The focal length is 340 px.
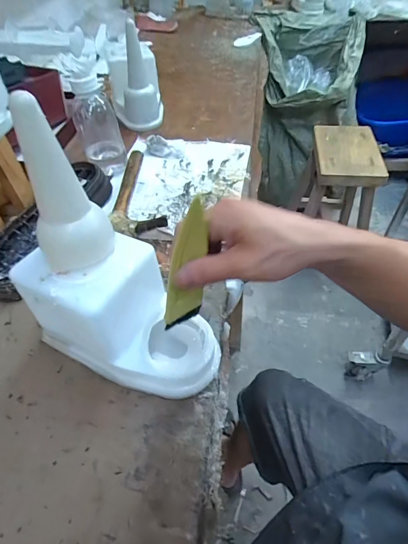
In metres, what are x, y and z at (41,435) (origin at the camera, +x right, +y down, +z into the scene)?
(-0.159, 0.160, 0.336)

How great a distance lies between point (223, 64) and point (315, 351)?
3.077 ft

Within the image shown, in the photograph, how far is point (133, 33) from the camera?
649mm

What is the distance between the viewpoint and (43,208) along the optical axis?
0.972 feet

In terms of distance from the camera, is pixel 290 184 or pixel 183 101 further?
pixel 290 184

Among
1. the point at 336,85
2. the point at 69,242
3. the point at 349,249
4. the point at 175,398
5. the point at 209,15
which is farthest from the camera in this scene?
the point at 209,15

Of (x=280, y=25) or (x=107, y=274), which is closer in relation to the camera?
(x=107, y=274)

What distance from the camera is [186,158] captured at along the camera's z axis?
2.157 feet

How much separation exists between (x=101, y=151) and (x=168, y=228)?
225mm

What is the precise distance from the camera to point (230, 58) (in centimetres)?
104.6

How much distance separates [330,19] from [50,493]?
162.5cm

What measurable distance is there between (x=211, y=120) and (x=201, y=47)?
535 mm

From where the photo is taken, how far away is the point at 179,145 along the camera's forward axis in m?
0.676

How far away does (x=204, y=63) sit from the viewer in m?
1.025

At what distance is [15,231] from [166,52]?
0.890 m

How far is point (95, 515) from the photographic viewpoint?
0.955 feet

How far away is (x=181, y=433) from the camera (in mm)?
332

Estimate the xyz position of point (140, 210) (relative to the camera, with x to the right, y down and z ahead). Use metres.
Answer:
(-0.102, -0.099, 0.555)

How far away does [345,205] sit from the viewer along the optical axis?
1.474 m

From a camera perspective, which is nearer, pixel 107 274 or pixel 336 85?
pixel 107 274

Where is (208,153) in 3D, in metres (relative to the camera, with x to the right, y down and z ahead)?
(0.009, -0.231, 0.668)

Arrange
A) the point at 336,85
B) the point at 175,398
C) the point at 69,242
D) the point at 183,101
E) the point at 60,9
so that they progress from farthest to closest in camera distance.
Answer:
1. the point at 336,85
2. the point at 60,9
3. the point at 183,101
4. the point at 175,398
5. the point at 69,242

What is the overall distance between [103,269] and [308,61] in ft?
4.639
